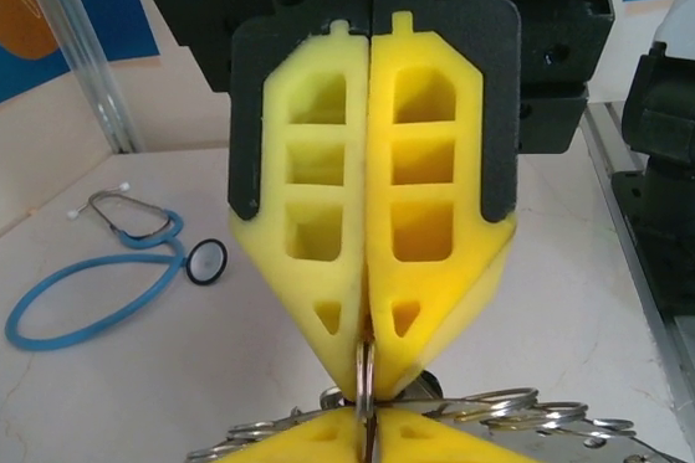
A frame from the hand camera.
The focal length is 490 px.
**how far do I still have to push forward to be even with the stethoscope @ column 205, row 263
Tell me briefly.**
Approx. 34.7 cm.

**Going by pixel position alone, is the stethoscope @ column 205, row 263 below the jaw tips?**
No.

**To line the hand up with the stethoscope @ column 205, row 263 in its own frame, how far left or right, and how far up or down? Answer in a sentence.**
Move 15.5 cm left and 14.2 cm down.

